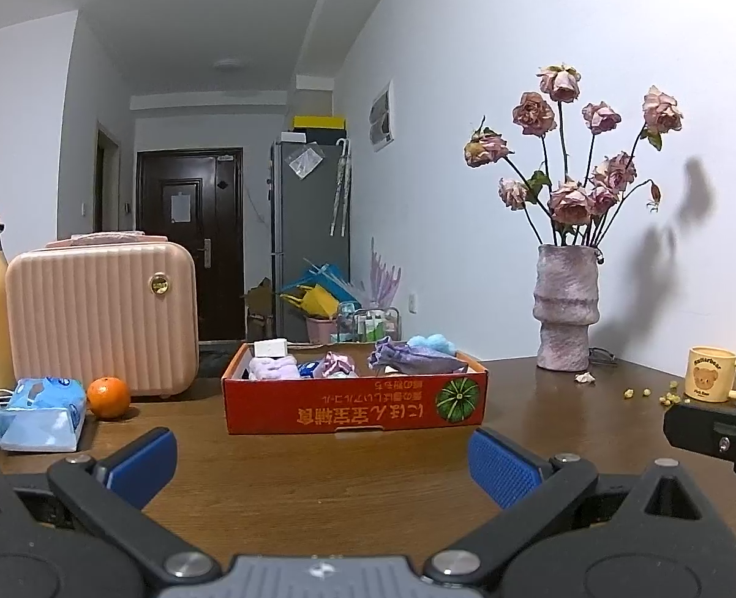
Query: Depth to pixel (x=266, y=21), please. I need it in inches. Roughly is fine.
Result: About 111 inches
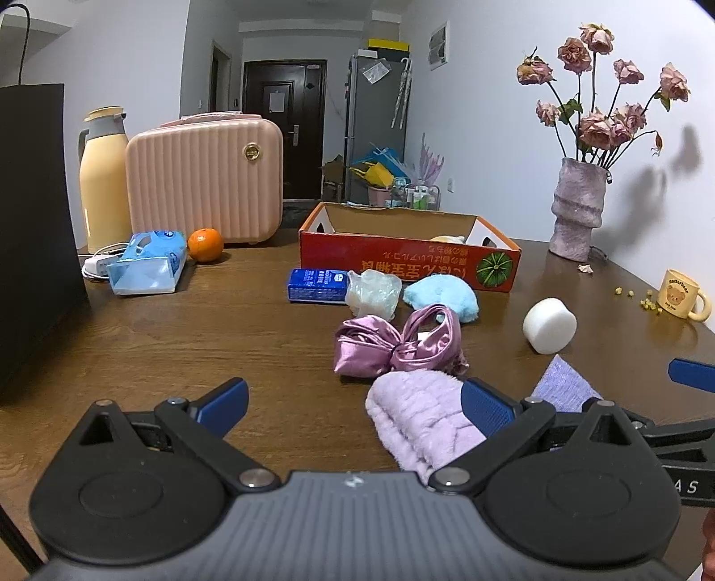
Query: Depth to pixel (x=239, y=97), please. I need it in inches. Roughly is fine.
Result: About 147 inches
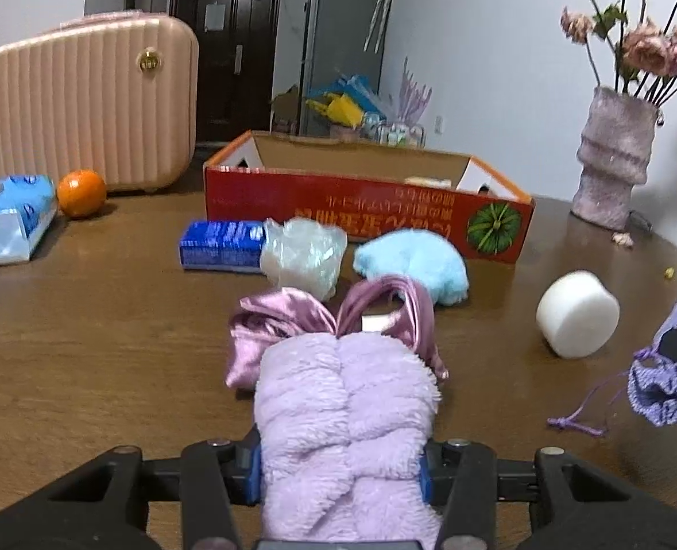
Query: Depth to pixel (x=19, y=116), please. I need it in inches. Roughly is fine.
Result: About 16 inches
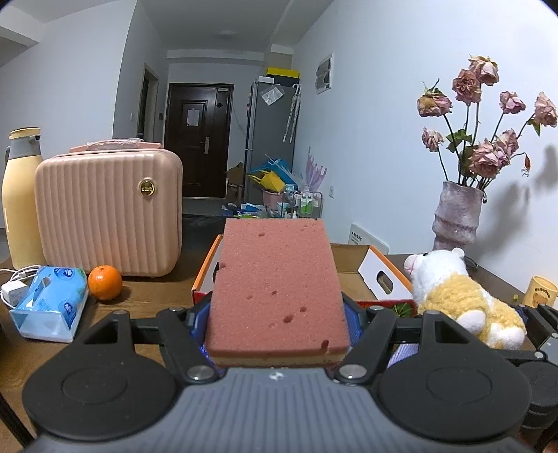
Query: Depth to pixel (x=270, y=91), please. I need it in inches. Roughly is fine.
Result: About 104 inches
